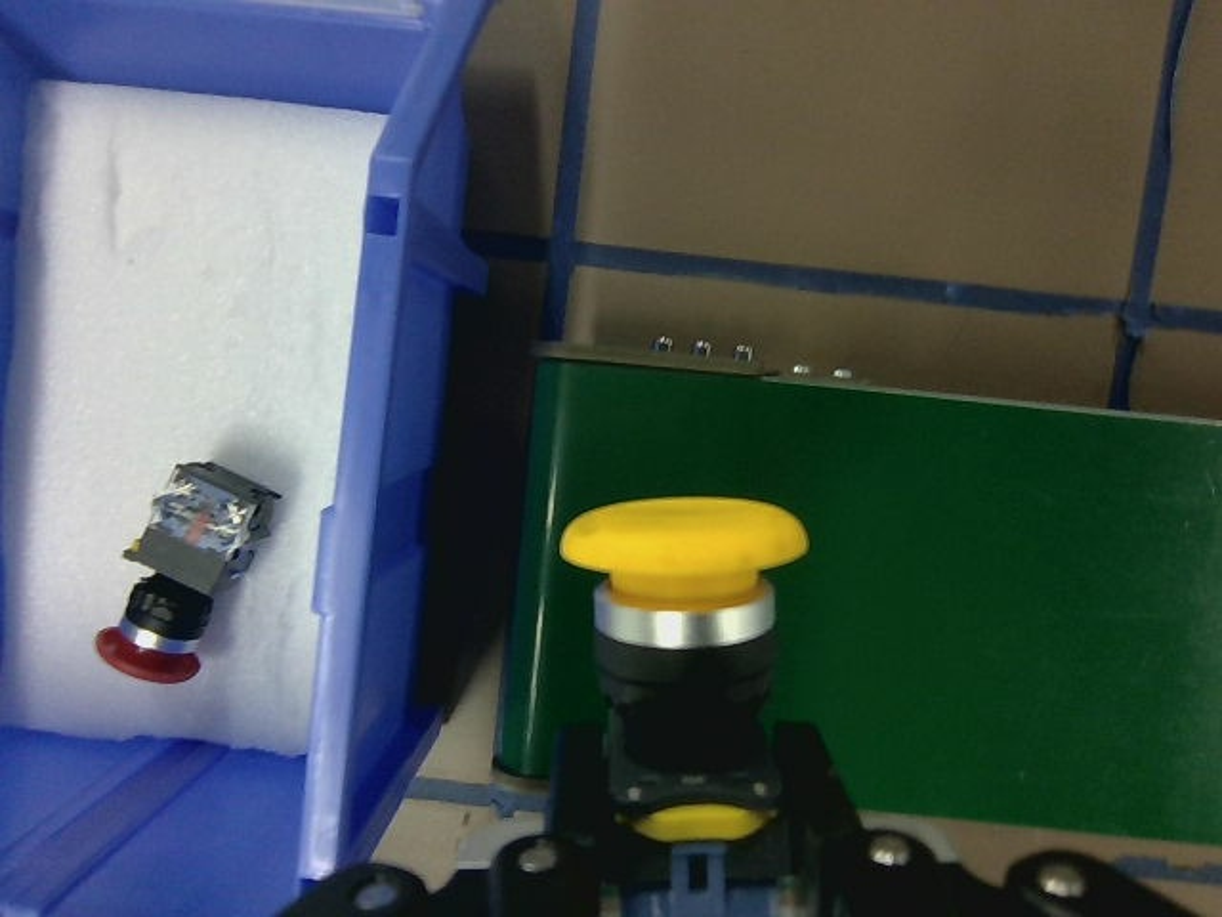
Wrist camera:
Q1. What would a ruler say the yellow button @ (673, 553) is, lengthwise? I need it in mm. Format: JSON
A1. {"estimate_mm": 39}

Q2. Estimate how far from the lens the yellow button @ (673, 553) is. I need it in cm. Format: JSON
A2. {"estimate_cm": 13.4}

